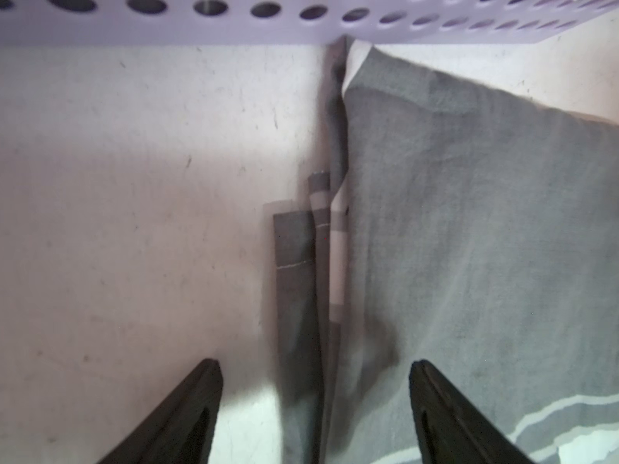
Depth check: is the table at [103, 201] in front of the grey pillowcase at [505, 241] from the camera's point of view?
Yes

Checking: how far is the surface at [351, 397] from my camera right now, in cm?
10.3

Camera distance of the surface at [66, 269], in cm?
8.1

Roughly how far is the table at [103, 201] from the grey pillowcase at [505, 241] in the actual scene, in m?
0.158

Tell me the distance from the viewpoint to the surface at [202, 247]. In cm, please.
9.4

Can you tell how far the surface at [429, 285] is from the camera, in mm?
105

